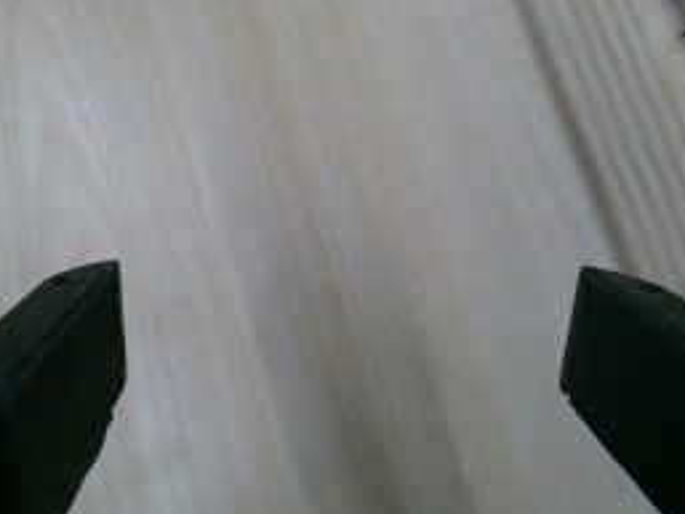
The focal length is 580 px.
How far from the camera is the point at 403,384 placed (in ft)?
0.506

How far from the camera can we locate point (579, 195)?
160 millimetres

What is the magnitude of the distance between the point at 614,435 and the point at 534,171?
0.288 ft

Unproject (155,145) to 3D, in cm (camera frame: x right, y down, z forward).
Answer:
(-5.3, -3.2, 16.1)

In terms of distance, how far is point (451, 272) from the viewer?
6.20 inches

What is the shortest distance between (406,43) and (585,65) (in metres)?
0.049

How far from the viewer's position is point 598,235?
0.520ft

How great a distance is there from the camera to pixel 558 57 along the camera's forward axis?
164mm

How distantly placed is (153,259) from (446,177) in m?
0.084

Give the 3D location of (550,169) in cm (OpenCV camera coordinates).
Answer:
(5.5, -2.4, 16.1)

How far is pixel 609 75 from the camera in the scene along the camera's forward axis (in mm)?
163

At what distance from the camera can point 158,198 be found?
0.159 meters

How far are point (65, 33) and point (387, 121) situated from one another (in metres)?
0.099

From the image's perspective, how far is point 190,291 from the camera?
0.157m

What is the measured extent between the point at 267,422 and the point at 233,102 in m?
0.089

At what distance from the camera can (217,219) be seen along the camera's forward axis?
159 millimetres

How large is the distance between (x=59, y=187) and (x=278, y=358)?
0.079 metres

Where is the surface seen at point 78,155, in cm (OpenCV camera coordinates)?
(-7.6, -2.9, 16.0)
